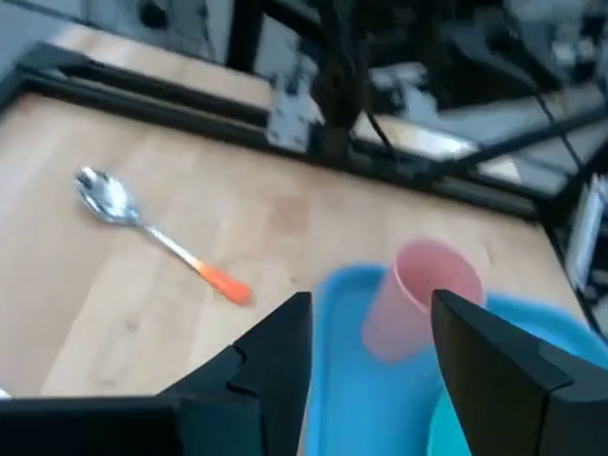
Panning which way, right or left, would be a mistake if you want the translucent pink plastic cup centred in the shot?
Left
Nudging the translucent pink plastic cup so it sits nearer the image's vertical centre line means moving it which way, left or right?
Left
